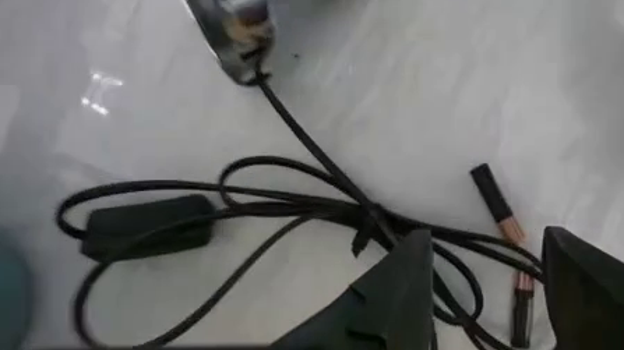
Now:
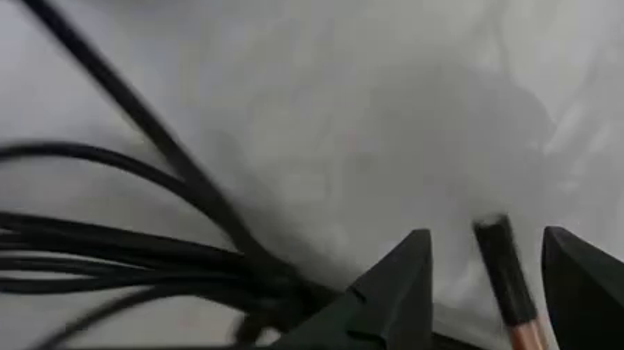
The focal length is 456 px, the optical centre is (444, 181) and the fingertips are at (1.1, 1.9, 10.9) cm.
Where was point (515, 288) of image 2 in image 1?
[498, 198]
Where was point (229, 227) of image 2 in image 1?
[347, 191]
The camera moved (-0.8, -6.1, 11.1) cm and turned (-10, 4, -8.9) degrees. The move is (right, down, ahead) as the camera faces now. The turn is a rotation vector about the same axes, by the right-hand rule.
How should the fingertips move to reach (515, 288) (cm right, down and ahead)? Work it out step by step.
In image 1: (498, 198)
Lens distortion: small
Without the rotation = (498, 198) rotated by (10, -4, 8.9) degrees = (469, 124)
Shift in y = 124 - 288 = -164 px
Pixels from centre = 124 - 181 = -57 px
Depth = (focal length * move down - pixels from centre * move ahead) / shift = (456 * (-6.1) - (-57) * 11.1) / (-164) = (-2781.6 - (-632.7)) / (-164) = -2148.9 / (-164) = 13.1 cm
Right of the camera = (x - centre x) * depth / focal length = (515 - 444) * 13.1 / 456 = 2.0 cm
Down from the camera = (y - centre y) * depth / focal length = (288 - 181) * 13.1 / 456 = 3.1 cm
From the fingertips = (right, down, depth) - fingertips = (2.0, 3.1, 13.1) - (1.1, 1.9, 10.9) = (0.9, 1.2, 2.2) cm
Would the fingertips close on that exact spot? no
